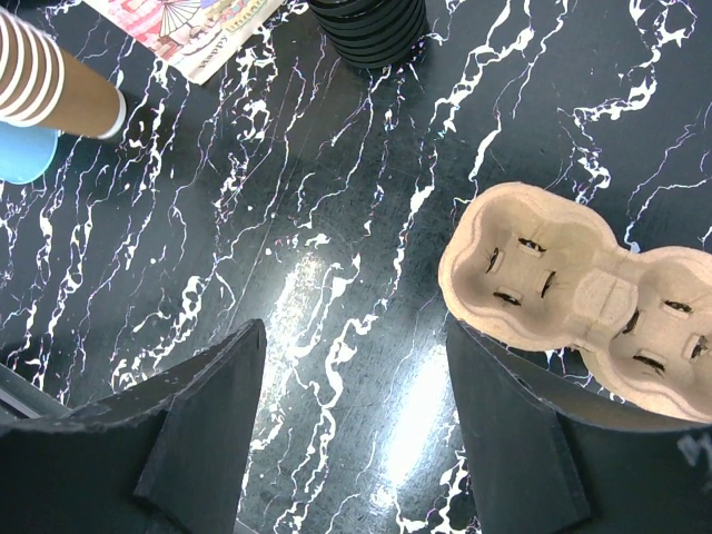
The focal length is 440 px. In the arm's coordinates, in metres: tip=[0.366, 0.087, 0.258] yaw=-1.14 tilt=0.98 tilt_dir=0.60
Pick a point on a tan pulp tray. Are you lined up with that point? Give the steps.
Tan pulp tray: pixel (537, 273)
Spot straight below the gripper: (428, 316)
Gap right in the image ≈ 0.088 m
Gap up in the image ≈ 0.033 m
Image right, in the arm's axes = (cos(yaw), sin(yaw)) = (cos(-1.14), sin(-1.14)) = (0.418, -0.909)
Image up, in the arm's axes = (-sin(yaw), cos(yaw)) = (0.909, 0.418)
Move = gap right × image right + gap up × image up = 0.088 × (0.418, -0.909) + 0.033 × (0.909, 0.418) = (0.067, -0.066) m
New position = tip + move = (0.366, 0.087) + (0.067, -0.066) = (0.433, 0.021) m
Length of the move = √(0.067² + (-0.066)²) = 0.094 m
Lined up (within 0.02 m)? 0.094 ≥ 0.02, so no
